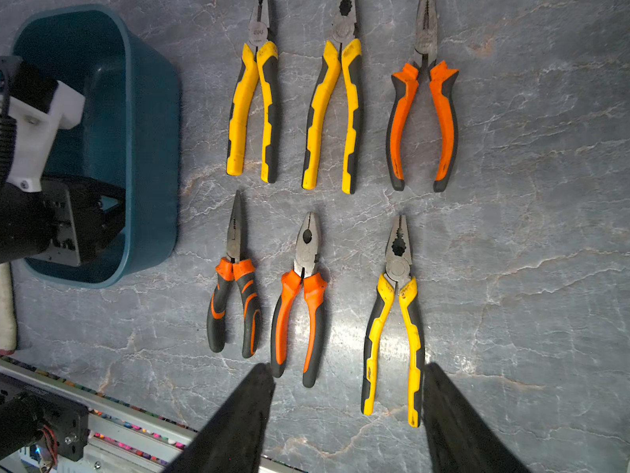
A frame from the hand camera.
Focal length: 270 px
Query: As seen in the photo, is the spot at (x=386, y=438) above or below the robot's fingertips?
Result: Below.
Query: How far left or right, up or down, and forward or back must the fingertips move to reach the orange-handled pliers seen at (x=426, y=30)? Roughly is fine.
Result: Right by 7 centimeters, up by 13 centimeters and forward by 20 centimeters.
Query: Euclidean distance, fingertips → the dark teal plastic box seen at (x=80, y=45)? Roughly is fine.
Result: 42 centimeters.
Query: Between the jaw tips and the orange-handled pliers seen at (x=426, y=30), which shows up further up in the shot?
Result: The orange-handled pliers seen at (x=426, y=30).
